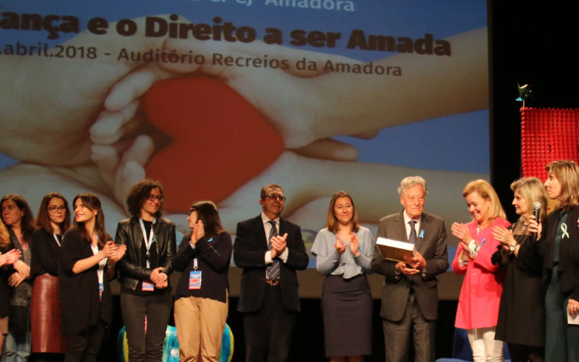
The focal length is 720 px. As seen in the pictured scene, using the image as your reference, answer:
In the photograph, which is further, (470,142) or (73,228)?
(470,142)

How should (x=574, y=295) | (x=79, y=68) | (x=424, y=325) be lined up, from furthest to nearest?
(x=79, y=68) > (x=424, y=325) > (x=574, y=295)

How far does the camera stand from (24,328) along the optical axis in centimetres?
487

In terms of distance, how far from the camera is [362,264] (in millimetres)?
4749

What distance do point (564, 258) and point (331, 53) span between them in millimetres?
3199

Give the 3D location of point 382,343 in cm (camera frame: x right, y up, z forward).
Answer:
(92, -161, 710)

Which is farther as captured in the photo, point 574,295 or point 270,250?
point 270,250

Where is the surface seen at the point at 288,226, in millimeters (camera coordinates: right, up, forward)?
(-10, -315, 4998)

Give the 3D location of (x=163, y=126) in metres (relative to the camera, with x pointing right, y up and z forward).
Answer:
(-1.07, 0.46, 6.16)

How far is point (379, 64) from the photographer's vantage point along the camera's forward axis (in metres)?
6.56

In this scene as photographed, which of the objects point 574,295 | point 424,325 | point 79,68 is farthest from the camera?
point 79,68

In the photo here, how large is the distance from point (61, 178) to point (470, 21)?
3944mm

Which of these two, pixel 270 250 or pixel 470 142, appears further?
pixel 470 142

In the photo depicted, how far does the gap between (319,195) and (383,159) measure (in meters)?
0.68

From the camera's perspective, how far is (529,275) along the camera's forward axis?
4.15 m

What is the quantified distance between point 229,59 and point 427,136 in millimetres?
1903

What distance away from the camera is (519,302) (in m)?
4.14

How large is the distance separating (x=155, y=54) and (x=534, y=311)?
3800 mm

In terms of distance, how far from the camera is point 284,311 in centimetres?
487

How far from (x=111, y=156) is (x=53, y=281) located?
4.93 ft

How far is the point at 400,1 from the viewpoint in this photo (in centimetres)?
671

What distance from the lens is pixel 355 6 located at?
6.61 m

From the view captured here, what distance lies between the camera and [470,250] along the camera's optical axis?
4446 millimetres
